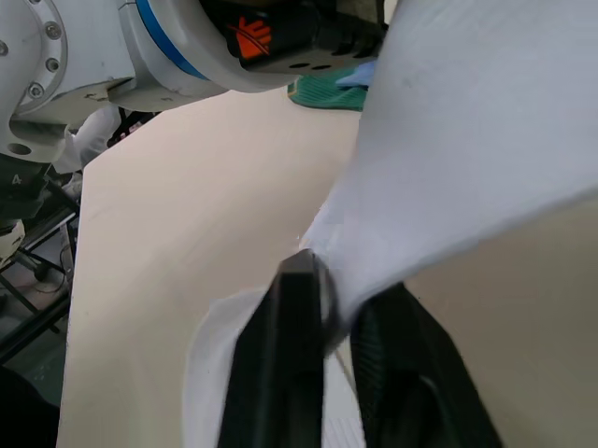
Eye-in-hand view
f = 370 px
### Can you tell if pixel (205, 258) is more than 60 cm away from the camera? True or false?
False.

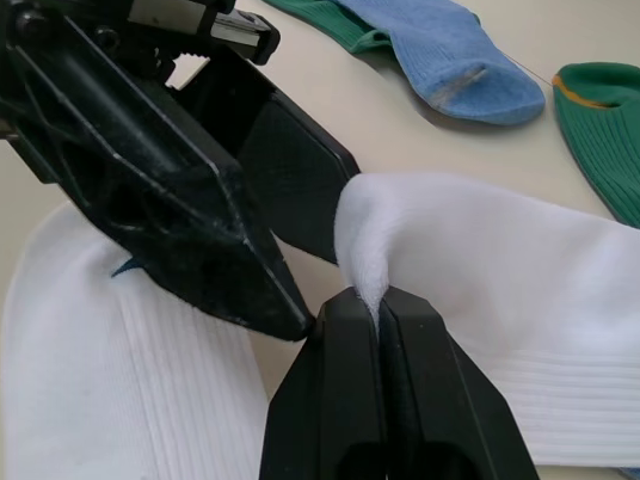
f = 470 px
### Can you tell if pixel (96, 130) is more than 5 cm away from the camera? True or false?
True.

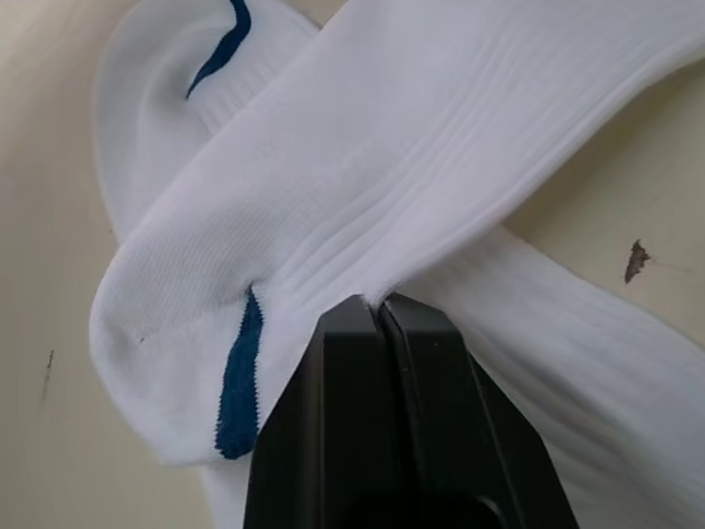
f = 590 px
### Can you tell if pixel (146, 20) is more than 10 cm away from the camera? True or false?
True.

